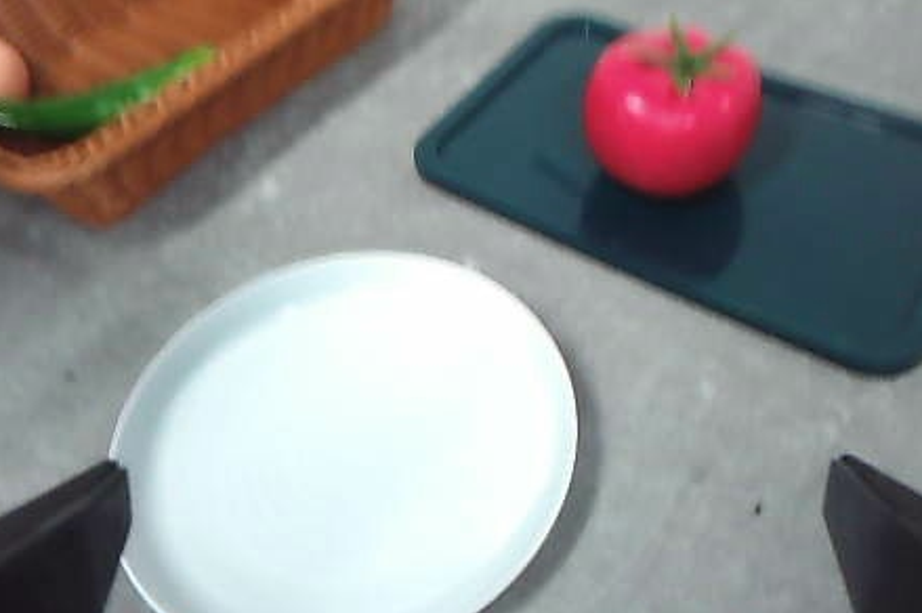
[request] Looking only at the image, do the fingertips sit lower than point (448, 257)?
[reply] Yes.
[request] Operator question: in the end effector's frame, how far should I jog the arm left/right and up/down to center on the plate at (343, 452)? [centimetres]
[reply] It's 5.5cm left and 13.9cm down.
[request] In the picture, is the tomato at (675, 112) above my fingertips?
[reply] Yes.
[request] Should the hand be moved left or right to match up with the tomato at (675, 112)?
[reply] Hmm, right.
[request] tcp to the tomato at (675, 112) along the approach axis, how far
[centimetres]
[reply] Something like 31.1cm.
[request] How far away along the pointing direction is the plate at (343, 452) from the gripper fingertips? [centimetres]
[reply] 22.6cm from the fingertips.
